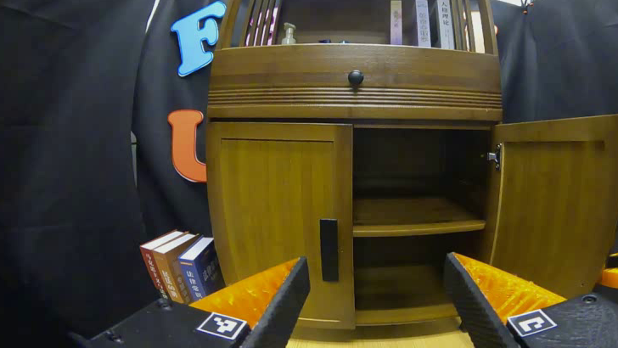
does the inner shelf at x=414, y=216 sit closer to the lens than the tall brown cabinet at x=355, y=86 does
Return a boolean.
False

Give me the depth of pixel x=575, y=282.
18 cm.

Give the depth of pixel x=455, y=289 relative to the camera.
12 cm.

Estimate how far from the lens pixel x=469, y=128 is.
40 cm.

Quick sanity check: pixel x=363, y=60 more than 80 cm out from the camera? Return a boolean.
False

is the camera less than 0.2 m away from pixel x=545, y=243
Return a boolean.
False

